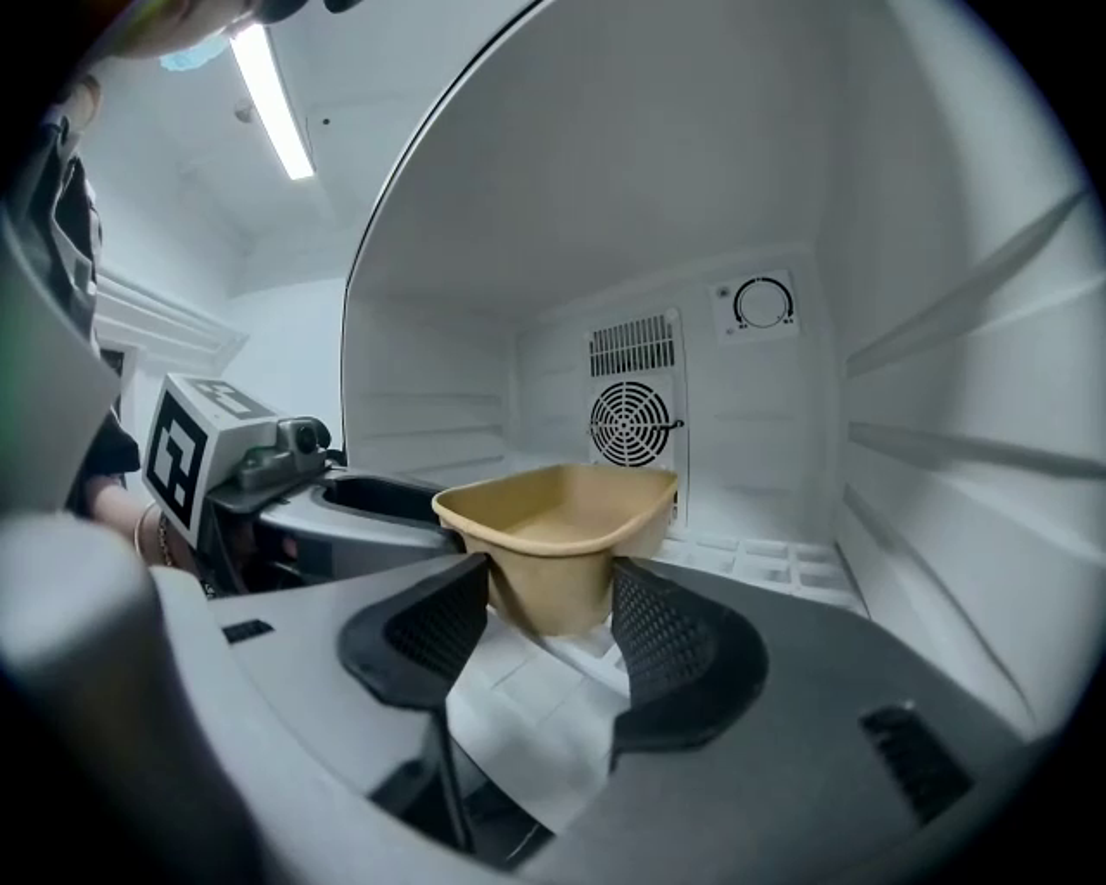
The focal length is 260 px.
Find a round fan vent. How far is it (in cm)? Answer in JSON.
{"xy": [631, 422], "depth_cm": 23.7}
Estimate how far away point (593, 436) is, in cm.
27.1
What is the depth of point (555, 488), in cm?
18.9
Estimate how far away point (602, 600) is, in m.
0.097
